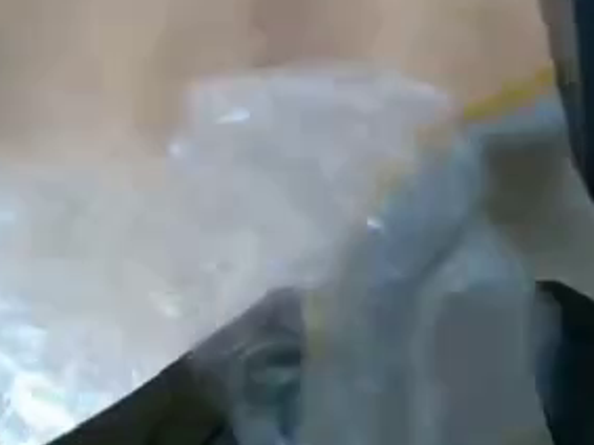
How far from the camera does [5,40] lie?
0.627 ft

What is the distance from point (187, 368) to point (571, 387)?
0.163ft

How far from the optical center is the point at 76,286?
0.187 m

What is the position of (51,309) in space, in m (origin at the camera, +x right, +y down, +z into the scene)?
(-0.064, 0.023, 0.189)

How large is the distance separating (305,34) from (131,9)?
47mm

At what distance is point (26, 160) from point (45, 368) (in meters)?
0.056

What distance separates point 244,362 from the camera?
77 millimetres

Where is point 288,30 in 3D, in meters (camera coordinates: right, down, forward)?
(-0.002, -0.052, 0.184)

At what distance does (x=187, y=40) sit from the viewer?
0.613 feet

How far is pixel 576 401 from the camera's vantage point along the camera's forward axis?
3.39 inches

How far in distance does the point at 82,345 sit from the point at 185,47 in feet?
0.276

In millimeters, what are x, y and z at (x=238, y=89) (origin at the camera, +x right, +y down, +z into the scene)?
(-15, -36, 184)

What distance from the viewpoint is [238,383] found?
72 mm

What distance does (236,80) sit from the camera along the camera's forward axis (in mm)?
185

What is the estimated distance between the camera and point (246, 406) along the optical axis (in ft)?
0.229

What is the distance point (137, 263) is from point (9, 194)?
4.0cm

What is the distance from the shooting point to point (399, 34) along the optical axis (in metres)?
0.181
